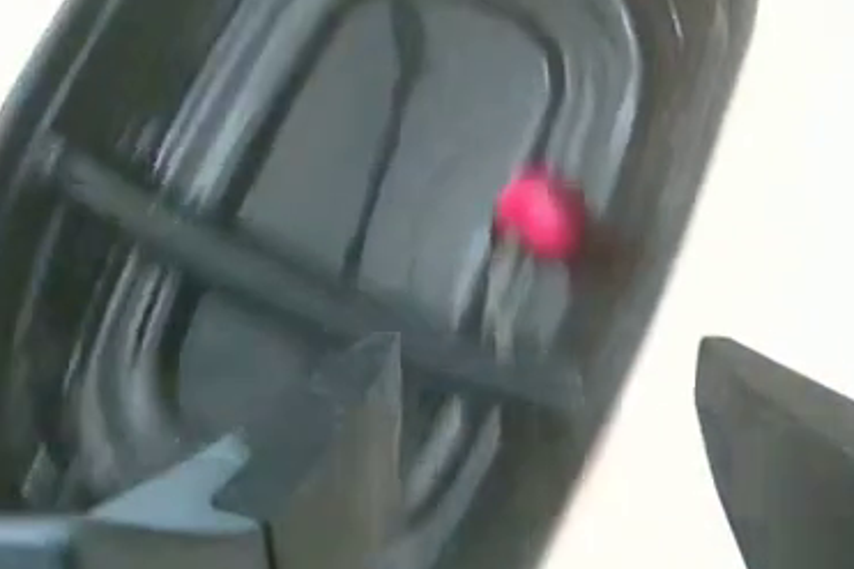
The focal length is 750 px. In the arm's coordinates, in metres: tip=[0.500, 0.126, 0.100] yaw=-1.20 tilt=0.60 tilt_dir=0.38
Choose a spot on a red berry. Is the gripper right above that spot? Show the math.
Red berry: pixel (537, 206)
Going straight down, the gripper lands at: (524, 414)
Error right in the picture ≈ 0.006 m
Error up in the picture ≈ 0.057 m
Picture right, in the arm's axes = (cos(yaw), sin(yaw)) = (cos(-1.20), sin(-1.20)) = (0.362, -0.932)
Picture up, in the arm's axes = (-sin(yaw), cos(yaw)) = (0.932, 0.362)
Move = error right × picture right + error up × picture up = 0.006 × (0.362, -0.932) + 0.057 × (0.932, 0.362) = (0.055, 0.015) m
Target = tip + move = (0.500, 0.126) + (0.055, 0.015) = (0.555, 0.141) m
Length of the move = √(0.055² + 0.015²) = 0.057 m
Lined up (within 0.02 m)? 0.057 ≥ 0.02, so no
